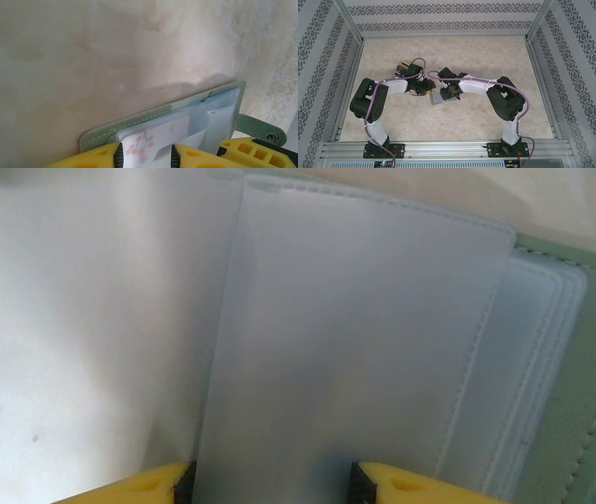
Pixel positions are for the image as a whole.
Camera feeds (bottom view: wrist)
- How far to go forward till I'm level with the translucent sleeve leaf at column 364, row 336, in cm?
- 0.7 cm
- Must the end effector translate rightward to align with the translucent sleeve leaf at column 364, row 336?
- yes
